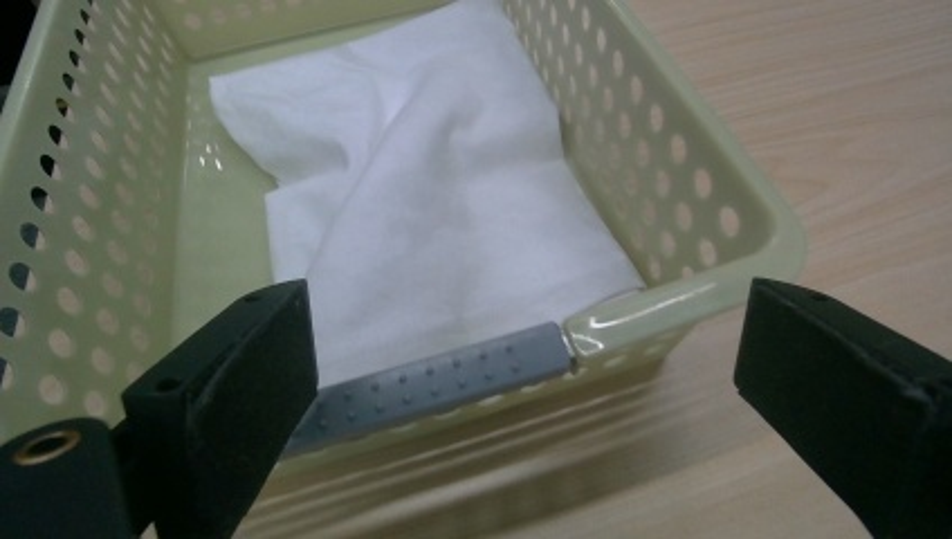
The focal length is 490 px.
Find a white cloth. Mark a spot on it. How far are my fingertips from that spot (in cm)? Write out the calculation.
Where the fingertips would meet: pixel (517, 302), depth ≈ 11.4 cm
White cloth: pixel (438, 212), depth ≈ 19.4 cm
Ahead = object depth − fingertip depth = 19.4 − 11.4 = 8.0 cm
Right of the fingertips ≈ -2.4 cm
Down from the fingertips ≈ -3.0 cm
Straight-line distance = √(ahead² + right² + down²) = √(8.0² + (-2.4)² + (-3.0)²) = 8.9 cm
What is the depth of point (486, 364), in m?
0.105
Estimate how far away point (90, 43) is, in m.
0.207
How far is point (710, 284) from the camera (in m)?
0.113
